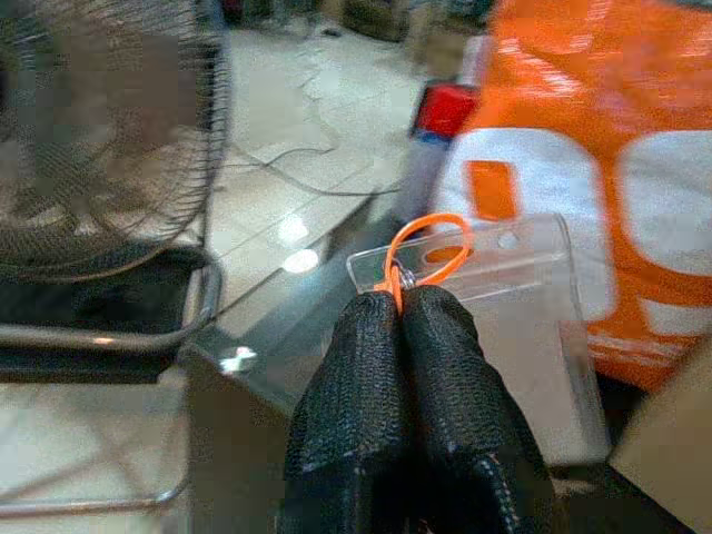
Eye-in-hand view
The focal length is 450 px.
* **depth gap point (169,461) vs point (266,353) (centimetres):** 42.5
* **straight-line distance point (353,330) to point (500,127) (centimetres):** 39.9
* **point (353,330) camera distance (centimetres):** 7.5
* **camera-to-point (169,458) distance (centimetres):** 86.3
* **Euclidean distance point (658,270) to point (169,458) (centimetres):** 86.4
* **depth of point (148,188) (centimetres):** 53.2
